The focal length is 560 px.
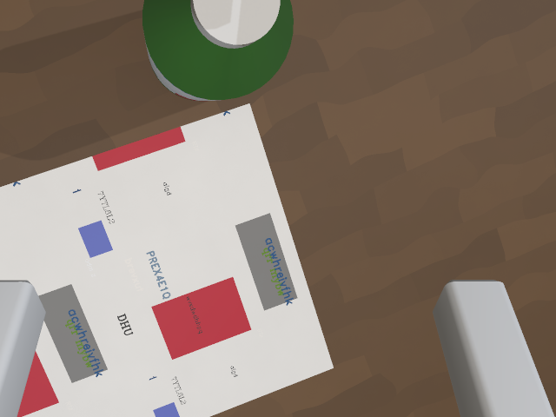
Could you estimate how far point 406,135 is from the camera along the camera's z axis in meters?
0.406

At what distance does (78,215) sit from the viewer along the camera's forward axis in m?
0.368

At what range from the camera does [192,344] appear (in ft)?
1.317

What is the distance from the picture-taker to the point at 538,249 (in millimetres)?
447

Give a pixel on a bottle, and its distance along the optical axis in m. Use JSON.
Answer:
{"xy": [211, 60], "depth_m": 0.220}

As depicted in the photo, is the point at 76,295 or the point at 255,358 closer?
the point at 76,295

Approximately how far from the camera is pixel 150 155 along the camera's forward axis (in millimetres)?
371

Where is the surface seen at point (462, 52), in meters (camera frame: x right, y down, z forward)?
(0.132, -0.112, 0.404)

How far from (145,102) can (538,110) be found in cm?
28.9

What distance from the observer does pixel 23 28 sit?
0.341 metres

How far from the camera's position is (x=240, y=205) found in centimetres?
39.0

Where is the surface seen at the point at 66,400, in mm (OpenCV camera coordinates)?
(-151, 137, 389)

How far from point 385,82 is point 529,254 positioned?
0.182 m

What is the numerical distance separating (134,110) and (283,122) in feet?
0.333

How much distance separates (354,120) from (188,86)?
0.596 feet

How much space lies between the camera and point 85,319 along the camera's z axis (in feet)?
1.252
